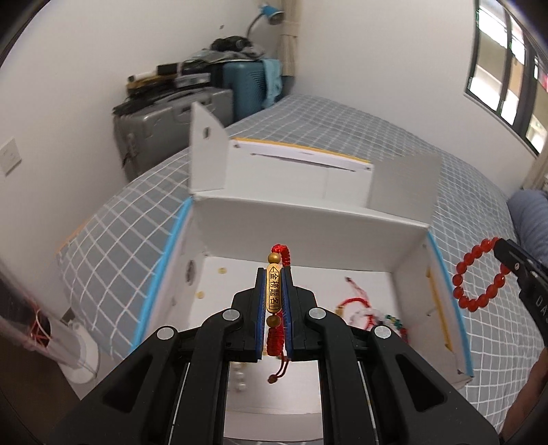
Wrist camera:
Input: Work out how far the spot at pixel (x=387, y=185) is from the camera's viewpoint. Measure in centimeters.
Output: 39.6
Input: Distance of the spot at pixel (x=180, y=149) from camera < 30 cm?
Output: nope
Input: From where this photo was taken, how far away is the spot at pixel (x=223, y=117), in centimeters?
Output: 78.0
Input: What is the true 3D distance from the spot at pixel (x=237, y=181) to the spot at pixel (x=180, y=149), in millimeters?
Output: 353
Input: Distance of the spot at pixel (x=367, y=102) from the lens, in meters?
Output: 0.949
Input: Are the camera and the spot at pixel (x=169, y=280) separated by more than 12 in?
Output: nope
